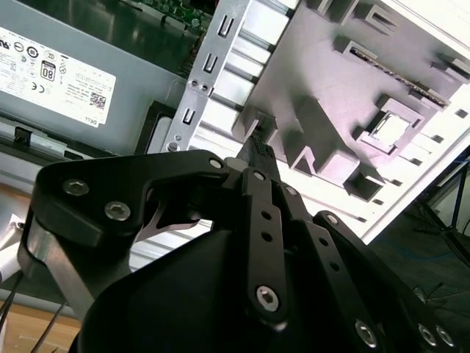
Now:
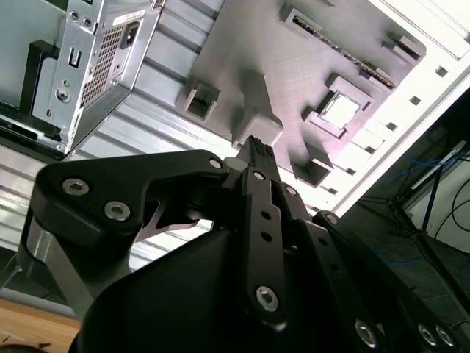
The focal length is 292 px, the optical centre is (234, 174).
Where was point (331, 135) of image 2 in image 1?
[381, 151]
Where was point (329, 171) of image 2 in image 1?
[381, 186]
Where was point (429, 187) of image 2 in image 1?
[456, 183]
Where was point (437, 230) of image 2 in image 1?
[464, 226]
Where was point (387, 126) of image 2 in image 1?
[433, 138]
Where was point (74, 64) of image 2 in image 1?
[187, 121]
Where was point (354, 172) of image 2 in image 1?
[400, 183]
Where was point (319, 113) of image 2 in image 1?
[370, 132]
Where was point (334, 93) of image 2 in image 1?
[385, 113]
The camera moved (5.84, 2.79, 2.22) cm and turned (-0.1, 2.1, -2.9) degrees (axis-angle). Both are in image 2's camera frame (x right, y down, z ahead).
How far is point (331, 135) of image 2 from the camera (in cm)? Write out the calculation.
Same point in image 1: (381, 151)
Lens distortion: small
Corrected for the turn = (381, 151) rotated by (0.1, -2.1, 2.9) degrees = (369, 158)
Parallax in x = 369 - 331 = 38 px
Pixels from centre = 369 - 234 = 135 px
Depth = (focal length * move right - pixels from centre * move ahead) / parallax = (292 * 5.84 - 135 * 2.22) / 38 = (1705.28 - 299.7) / 38 = 1405.58 / 38 = 37.0 cm
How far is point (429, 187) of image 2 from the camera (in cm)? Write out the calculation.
Same point in image 1: (456, 183)
Lens distortion: small
Corrected for the turn = (456, 183) rotated by (0.1, -2.1, 2.9) degrees = (439, 193)
Parallax in x = 439 - 429 = 10 px
Pixels from centre = 439 - 234 = 205 px
Depth = (focal length * move right - pixels from centre * move ahead) / parallax = (292 * 5.84 - 205 * 2.22) / 10 = (1705.28 - 455.1) / 10 = 1250.18 / 10 = 125.0 cm
